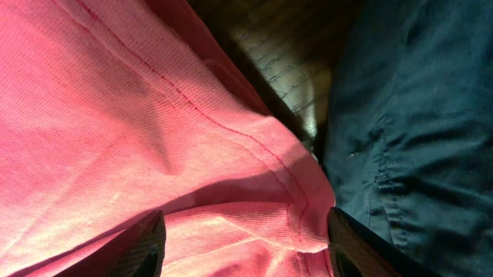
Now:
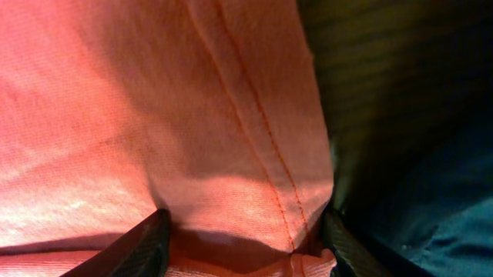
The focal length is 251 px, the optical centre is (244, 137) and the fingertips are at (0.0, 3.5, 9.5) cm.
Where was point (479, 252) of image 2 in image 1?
[425, 139]
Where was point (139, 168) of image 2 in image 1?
[139, 156]
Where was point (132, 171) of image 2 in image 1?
[136, 159]
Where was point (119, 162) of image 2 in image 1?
[125, 156]
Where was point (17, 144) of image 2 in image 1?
[61, 166]
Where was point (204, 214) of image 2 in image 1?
[196, 178]
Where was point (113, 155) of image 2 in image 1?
[119, 153]
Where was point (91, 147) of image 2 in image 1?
[103, 152]
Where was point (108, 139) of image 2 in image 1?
[111, 143]
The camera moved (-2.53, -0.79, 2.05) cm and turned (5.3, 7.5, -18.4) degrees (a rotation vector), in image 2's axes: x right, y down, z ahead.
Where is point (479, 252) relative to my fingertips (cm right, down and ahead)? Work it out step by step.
In image 1: (425, 139)
Lens distortion: small
With the camera's turn undone = (425, 139) rotated by (-5.3, -7.5, 18.4) degrees = (369, 209)
Disparity in x = 369 - 479 = -110 px
Pixels from centre = 369 - 244 = 125 px
Depth = (focal length * move right - pixels from centre * move ahead) / disparity = (251 * (-2.53) - 125 * 2.05) / (-110) = (-635.03 - 256.25) / (-110) = -891.28 / (-110) = 8.1 cm
Right of the camera = (x - centre x) * depth / focal length = (479 - 244) * 8.1 / 251 = 7.6 cm
Down from the camera = (y - centre y) * depth / focal length = (252 - 137) * 8.1 / 251 = 3.7 cm
From the fingertips = (right, down, depth) - fingertips = (7.6, 3.7, 8.1) - (0.0, 3.5, 9.5) = (7.6, 0.2, -1.4) cm
Is that point where the fingertips would close? no
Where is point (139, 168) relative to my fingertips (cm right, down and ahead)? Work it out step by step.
In image 1: (139, 156)
Lens distortion: small
With the camera's turn undone = (139, 156) rotated by (-5.3, -7.5, 18.4) degrees = (93, 139)
Disparity in x = 93 - 139 = -46 px
Pixels from centre = 93 - 244 = -151 px
Depth = (focal length * move right - pixels from centre * move ahead) / disparity = (251 * (-2.53) - (-151) * 2.05) / (-46) = (-635.03 - (-309.55)) / (-46) = -325.48 / (-46) = 7.1 cm
Right of the camera = (x - centre x) * depth / focal length = (139 - 244) * 7.1 / 251 = -3.0 cm
Down from the camera = (y - centre y) * depth / focal length = (168 - 137) * 7.1 / 251 = 0.9 cm
From the fingertips = (right, down, depth) - fingertips = (-3.0, 0.9, 7.1) - (0.0, 3.5, 9.5) = (-3.0, -2.6, -2.4) cm
Is that point where the fingertips would close? no
